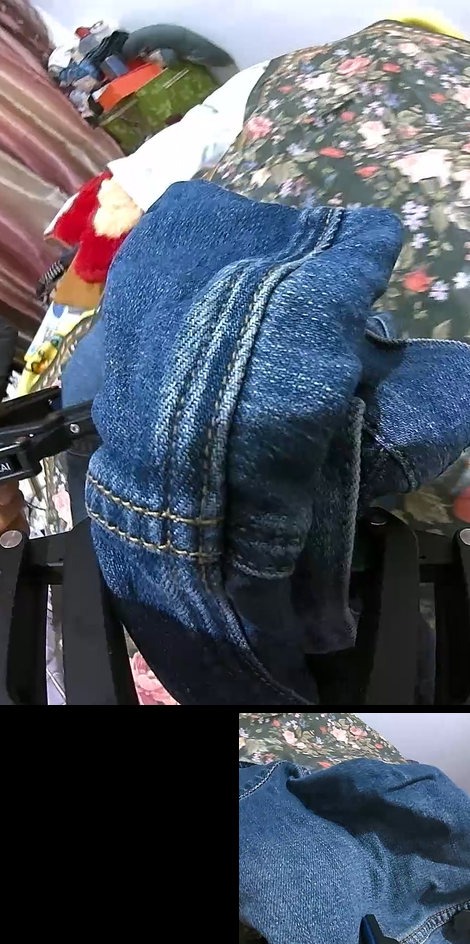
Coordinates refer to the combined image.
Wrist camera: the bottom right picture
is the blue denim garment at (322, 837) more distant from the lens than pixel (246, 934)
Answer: No.
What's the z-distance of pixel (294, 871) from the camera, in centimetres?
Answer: Approx. 9 centimetres.
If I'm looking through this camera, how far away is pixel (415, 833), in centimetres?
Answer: Approx. 14 centimetres.
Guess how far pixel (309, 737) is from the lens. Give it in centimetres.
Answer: Approx. 51 centimetres.
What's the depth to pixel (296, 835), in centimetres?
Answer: Approx. 10 centimetres.
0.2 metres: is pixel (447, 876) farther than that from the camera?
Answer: No.
